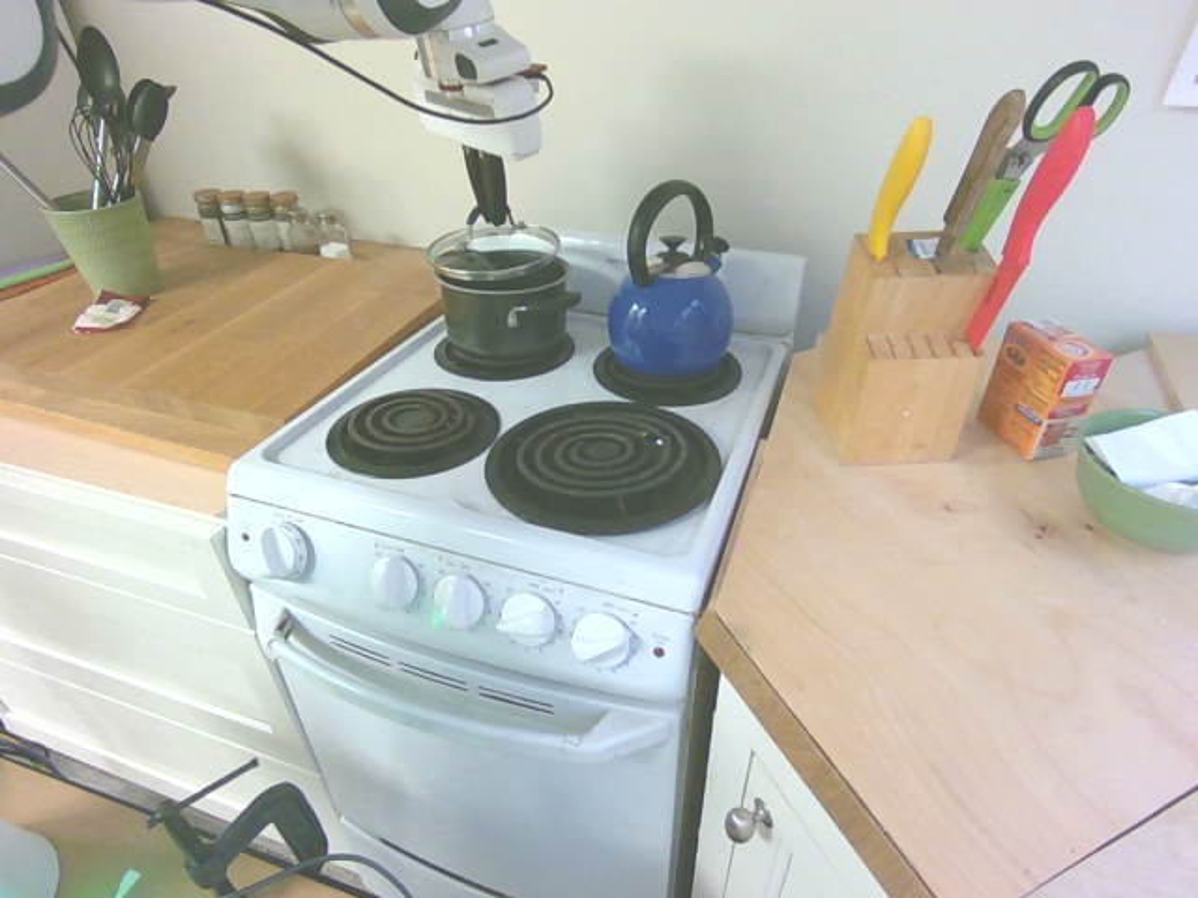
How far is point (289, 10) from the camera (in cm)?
67.5
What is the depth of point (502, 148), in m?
0.775
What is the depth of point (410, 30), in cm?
66.3
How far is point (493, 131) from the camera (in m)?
0.773
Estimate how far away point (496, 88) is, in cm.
72.8
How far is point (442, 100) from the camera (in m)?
0.823
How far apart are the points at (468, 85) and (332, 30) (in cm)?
13.3
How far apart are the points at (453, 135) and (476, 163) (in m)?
0.039
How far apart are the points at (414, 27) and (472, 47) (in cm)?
8.0
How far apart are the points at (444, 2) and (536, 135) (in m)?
0.146
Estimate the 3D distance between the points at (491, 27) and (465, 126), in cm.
10.4
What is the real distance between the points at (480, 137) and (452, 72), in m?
0.072
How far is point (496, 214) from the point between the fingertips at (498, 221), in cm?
1.8
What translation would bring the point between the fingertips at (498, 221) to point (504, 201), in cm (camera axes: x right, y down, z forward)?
1.0, -1.8, -2.1
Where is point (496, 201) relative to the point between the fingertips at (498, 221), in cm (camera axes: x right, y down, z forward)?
0.2, -1.6, -2.8
